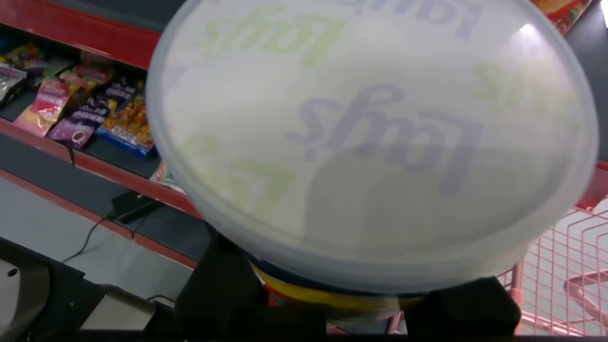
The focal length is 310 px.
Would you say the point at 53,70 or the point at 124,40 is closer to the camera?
the point at 124,40

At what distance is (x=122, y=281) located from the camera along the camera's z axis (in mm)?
1072

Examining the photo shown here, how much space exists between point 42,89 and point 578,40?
43.11 inches

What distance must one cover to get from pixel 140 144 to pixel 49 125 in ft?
0.892

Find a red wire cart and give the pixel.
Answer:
[570, 275]

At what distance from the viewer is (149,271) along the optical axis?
1.081 metres

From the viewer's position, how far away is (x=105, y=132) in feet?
2.446

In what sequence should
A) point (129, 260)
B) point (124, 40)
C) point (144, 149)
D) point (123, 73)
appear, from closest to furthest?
point (124, 40)
point (144, 149)
point (123, 73)
point (129, 260)

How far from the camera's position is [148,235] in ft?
3.500

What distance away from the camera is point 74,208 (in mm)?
1144

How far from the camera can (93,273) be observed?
3.568ft

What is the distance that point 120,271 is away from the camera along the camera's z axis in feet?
3.561

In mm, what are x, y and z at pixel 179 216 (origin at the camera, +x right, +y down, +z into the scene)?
(-429, 159, 1095)

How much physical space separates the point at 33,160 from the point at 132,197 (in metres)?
0.483

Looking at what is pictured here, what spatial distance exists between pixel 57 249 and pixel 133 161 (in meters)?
0.705

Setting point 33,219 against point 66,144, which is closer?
point 66,144

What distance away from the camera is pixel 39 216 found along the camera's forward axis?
1184mm

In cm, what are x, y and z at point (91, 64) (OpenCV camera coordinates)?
(-61.4, -31.4, 91.1)
